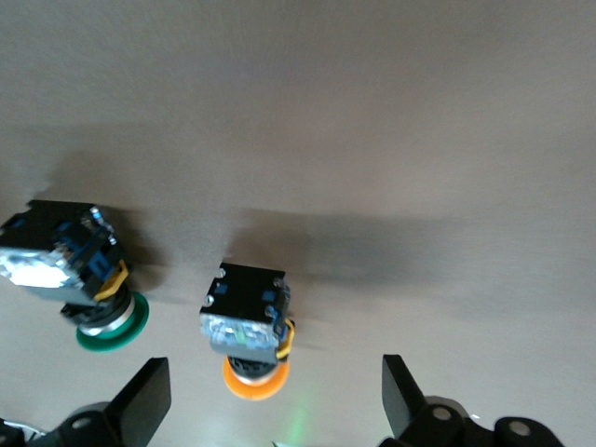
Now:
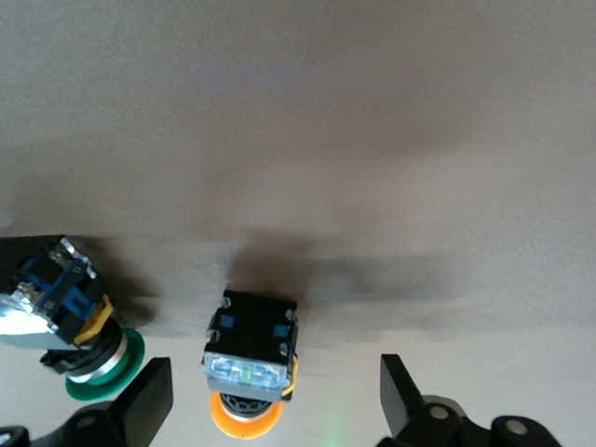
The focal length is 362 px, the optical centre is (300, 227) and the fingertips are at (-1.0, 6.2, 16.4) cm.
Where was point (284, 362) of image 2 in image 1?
[268, 321]
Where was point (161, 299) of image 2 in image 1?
[171, 268]
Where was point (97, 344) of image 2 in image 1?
[112, 302]
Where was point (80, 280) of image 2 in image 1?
[103, 245]
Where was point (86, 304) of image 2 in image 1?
[106, 267]
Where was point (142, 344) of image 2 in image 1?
[146, 307]
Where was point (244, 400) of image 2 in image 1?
[246, 362]
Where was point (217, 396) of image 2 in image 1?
[225, 359]
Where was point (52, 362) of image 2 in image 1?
[72, 314]
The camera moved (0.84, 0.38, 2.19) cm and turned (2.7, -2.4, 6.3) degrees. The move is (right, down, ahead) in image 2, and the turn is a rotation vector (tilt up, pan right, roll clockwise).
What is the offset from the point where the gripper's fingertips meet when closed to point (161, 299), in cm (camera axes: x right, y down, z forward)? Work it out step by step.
Match in image 1: (171, 268)
Lens distortion: small
Corrected for the turn = (171, 268) rotated by (-2.7, 2.4, -6.3) degrees = (193, 298)
Parallax in x = 193 - 161 = 32 px
Pixels from centre = 193 - 300 = -107 px
Depth = (focal length * move right - pixels from centre * move ahead) / parallax = (362 * 0.84 - (-107) * 2.19) / 32 = (304.08 - (-234.33)) / 32 = 538.41 / 32 = 16.8 cm
Right of the camera = (x - centre x) * depth / focal length = (161 - 300) * 16.8 / 362 = -6.5 cm
Down from the camera = (y - centre y) * depth / focal length = (299 - 227) * 16.8 / 362 = 3.3 cm
Offset = (right, down, depth) - fingertips = (-6.5, 3.3, 16.8) - (-1.0, 6.2, 16.4) = (-5.5, -2.9, 0.4) cm
Between the fingers? no
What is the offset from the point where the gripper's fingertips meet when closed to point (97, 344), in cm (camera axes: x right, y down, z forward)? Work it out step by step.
Match in image 1: (112, 302)
Lens distortion: small
Corrected for the turn = (112, 302) rotated by (-2.7, 2.4, -6.3) degrees = (139, 338)
Parallax in x = 139 - 97 = 42 px
Pixels from centre = 139 - 300 = -161 px
Depth = (focal length * move right - pixels from centre * move ahead) / parallax = (362 * 0.84 - (-161) * 2.19) / 42 = (304.08 - (-352.59)) / 42 = 656.67 / 42 = 15.6 cm
Right of the camera ~ -8.9 cm
Down from the camera ~ 5.1 cm
Offset = (right, down, depth) - fingertips = (-8.9, 5.1, 15.6) - (-1.0, 6.2, 16.4) = (-7.9, -1.1, -0.8) cm
Between the fingers? no
